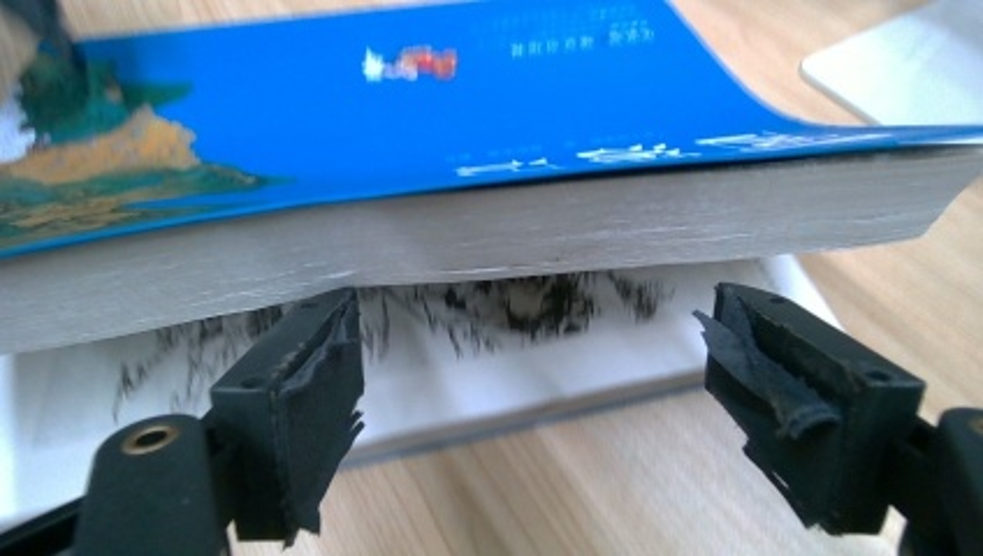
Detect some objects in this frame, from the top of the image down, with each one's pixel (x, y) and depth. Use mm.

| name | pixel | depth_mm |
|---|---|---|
| blue book | [228, 121] | 160 |
| white book | [462, 360] | 154 |

